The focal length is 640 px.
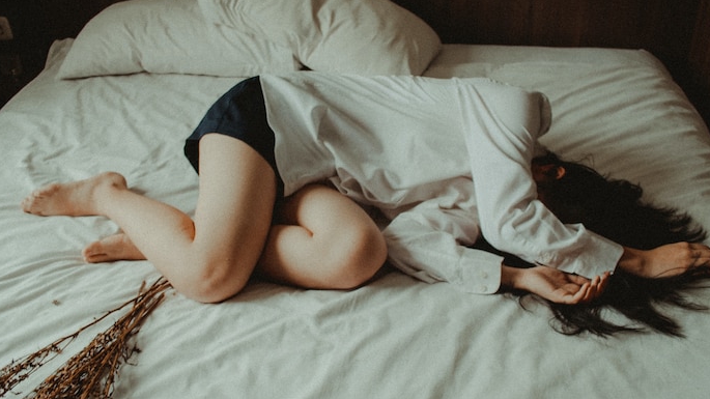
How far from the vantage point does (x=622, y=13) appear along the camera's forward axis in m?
2.11

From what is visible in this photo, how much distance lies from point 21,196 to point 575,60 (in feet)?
5.32

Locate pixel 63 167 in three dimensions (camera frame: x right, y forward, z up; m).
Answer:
(-0.71, 1.55, 0.08)

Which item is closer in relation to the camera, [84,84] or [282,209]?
[282,209]

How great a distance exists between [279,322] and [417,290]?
10.0 inches

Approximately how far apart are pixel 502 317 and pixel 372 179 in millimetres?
372

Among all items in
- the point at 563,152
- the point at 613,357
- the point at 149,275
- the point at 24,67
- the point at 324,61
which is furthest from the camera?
the point at 24,67

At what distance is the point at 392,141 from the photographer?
1.29m

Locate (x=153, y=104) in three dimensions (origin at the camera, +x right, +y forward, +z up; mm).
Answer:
(-584, 1844, 277)

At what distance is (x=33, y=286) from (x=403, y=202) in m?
0.71

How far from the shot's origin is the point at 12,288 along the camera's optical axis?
115 cm

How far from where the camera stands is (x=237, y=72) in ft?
6.44

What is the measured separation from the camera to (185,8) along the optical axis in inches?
80.8

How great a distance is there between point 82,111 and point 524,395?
1.48 m

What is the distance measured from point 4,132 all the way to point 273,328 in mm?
1117

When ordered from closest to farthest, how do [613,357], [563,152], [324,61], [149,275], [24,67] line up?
[613,357], [149,275], [563,152], [324,61], [24,67]

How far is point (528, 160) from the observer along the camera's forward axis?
3.86 ft

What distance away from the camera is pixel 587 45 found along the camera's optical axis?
2.18 meters

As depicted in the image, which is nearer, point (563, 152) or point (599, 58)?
point (563, 152)

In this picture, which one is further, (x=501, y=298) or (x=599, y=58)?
(x=599, y=58)

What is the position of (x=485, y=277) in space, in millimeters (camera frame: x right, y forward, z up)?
(230, 1120, -137)

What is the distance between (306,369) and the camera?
975mm

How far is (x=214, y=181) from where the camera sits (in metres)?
1.20
